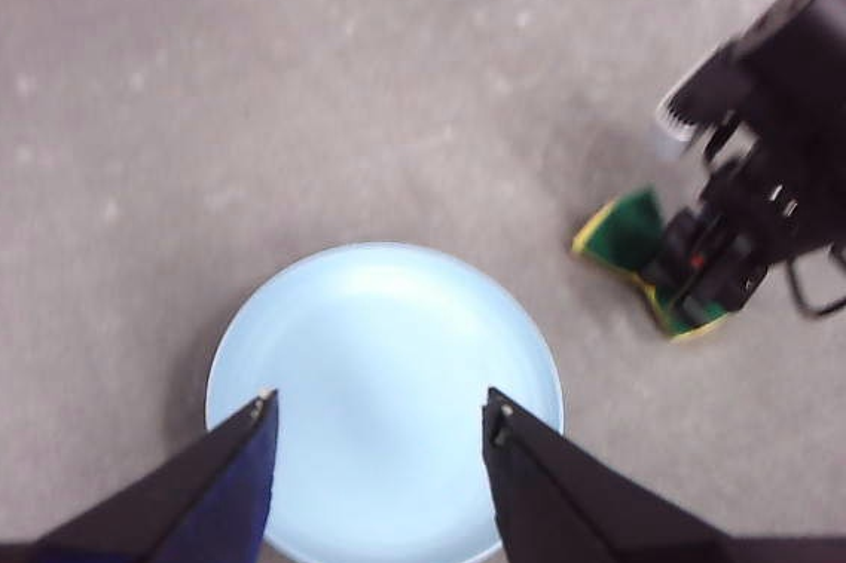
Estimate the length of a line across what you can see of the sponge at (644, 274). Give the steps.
Physical span: about 9.9 cm
Edges: (604, 207), (683, 338)
Apparent span = sqrt((683 - 604)^2 + (338 - 207)^2) = 153 px
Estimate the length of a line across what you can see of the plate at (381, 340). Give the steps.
Physical span: about 20.2 cm
Edges: (297, 561), (457, 260)
Apparent span = sqrt((457 - 297)^2 + (561 - 260)^2) = 341 px
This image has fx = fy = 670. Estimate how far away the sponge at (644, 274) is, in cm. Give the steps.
Distance = focal length * physical span / apparent span = 670 * 9.9 / 153 = 43.4 cm
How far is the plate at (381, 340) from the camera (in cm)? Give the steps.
Distance = focal length * physical span / apparent span = 670 * 20.2 / 341 = 39.7 cm
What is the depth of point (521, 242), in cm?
47.9
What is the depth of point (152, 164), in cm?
48.8
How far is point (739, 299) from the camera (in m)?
0.389
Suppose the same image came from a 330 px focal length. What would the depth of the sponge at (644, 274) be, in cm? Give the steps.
Distance = focal length * physical span / apparent span = 330 * 9.9 / 153 = 21.4 cm
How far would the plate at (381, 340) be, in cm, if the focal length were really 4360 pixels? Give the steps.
Distance = focal length * physical span / apparent span = 4360 * 20.2 / 341 = 258.3 cm
